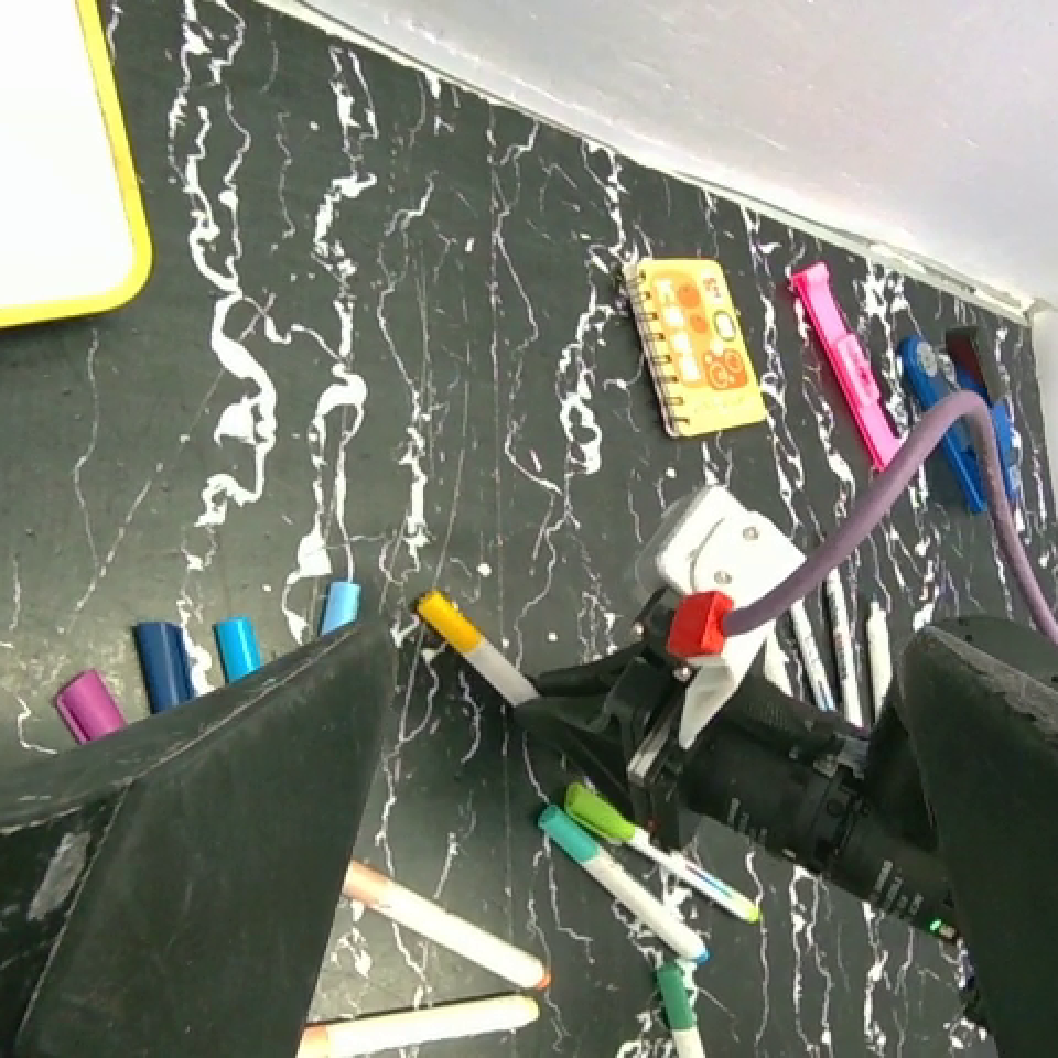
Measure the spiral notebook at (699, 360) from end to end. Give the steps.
Real span ≈ 10.3 cm
Opposite edges: (671, 261), (719, 428)
Span in the image = √((719 − 671)² + (428 − 261)²) = 174 px
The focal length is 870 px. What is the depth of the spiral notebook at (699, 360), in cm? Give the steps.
Depth = focal length × real span ÷ span in the image = 870 × 10.3 ÷ 174 = 51.5 cm
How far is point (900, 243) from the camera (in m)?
0.697
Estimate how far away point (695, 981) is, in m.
0.446
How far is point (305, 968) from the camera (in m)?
0.114
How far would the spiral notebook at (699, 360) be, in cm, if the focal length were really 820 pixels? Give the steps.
Depth = focal length × real span ÷ span in the image = 820 × 10.3 ÷ 174 = 48.5 cm
